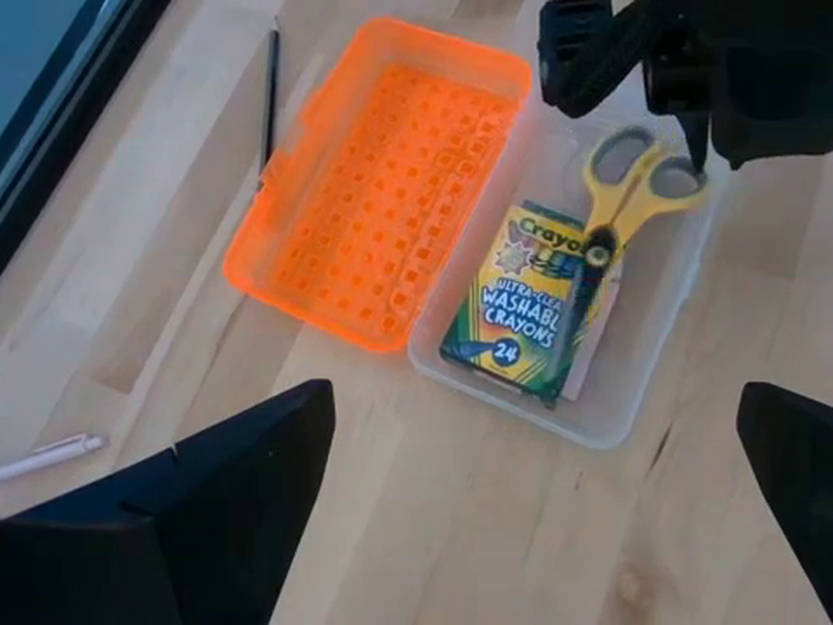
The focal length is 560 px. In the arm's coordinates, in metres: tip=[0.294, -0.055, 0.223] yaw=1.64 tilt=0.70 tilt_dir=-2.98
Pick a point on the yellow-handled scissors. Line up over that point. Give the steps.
Yellow-handled scissors: pixel (644, 183)
Going straight down, the gripper lands at: (533, 484)
Error right in the image: about 0.075 m
Error up in the image: about 0.174 m
Image right, in the arm's axes = (cos(yaw), sin(yaw)) = (cos(1.64), sin(1.64)) = (-0.069, 0.998)
Image up, in the arm's axes = (-sin(yaw), cos(yaw)) = (-0.998, -0.069)
Move = error right * image right + error up * image up = 0.075 * (-0.069, 0.998) + 0.174 * (-0.998, -0.069) = (-0.179, 0.063) m
Goal = tip + move = (0.294, -0.055) + (-0.179, 0.063) = (0.115, 0.008) m
Length of the move = sqrt((-0.179)^2 + 0.063^2) = 0.190 m
Already lined up (within 0.02 m)? 0.190 >= 0.02, so no
